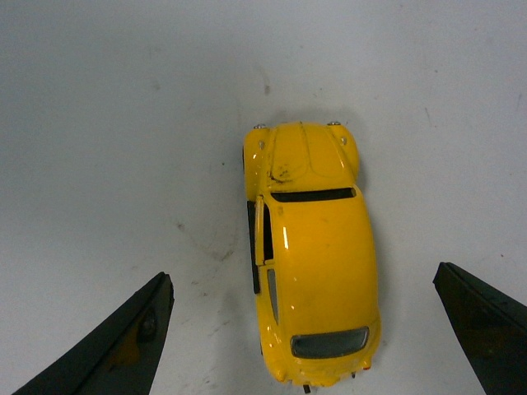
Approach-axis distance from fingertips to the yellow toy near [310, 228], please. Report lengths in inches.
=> 0.4 in
